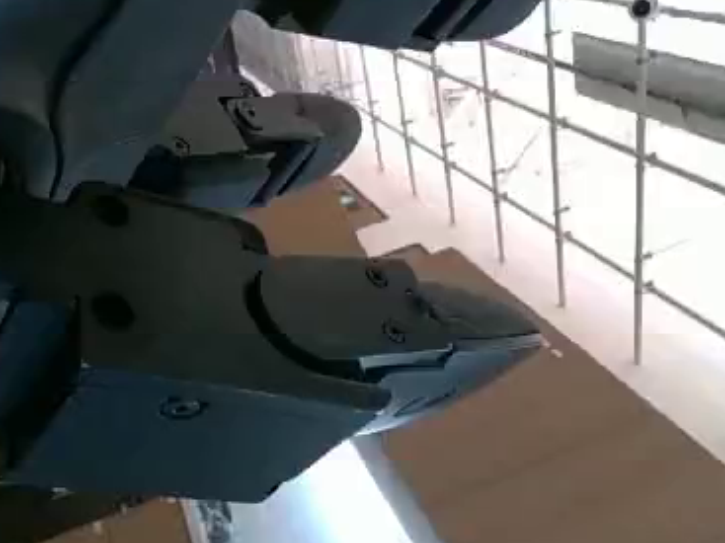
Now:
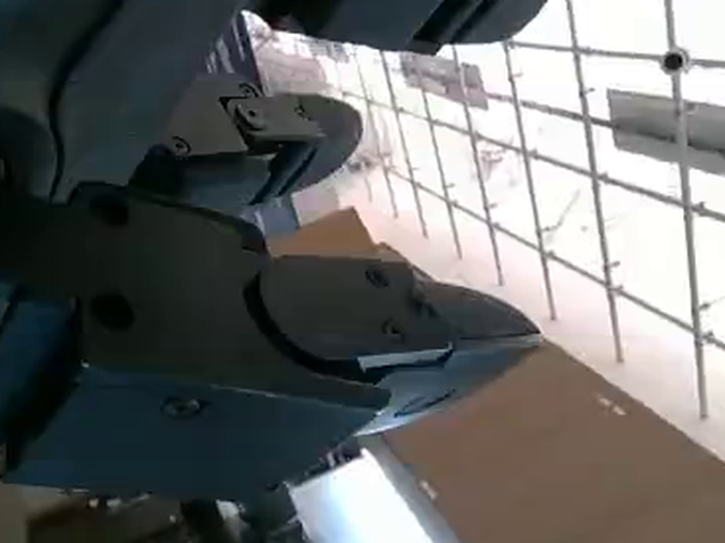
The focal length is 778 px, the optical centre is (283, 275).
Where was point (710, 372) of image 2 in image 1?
[646, 319]
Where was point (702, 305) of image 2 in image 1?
[645, 254]
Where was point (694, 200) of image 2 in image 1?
[647, 150]
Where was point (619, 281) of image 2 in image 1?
[568, 226]
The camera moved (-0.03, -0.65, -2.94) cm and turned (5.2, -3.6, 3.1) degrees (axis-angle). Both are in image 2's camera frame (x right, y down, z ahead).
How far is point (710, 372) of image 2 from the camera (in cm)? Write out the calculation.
In image 1: (646, 319)
Lens distortion: small
With the camera's turn undone = (646, 319) rotated by (-5.2, 3.6, -3.1) degrees = (715, 371)
Disparity in x = 715 - 710 = 5 px, too small to triangulate
Depth ≈ 337.9 cm
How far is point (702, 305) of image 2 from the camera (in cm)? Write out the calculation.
In image 1: (645, 254)
Lens distortion: small
With the camera's turn undone = (645, 254) rotated by (-5.2, 3.6, -3.1) degrees = (707, 304)
Disparity in x = 707 - 702 = 5 px, too small to triangulate
Depth ≈ 337.0 cm
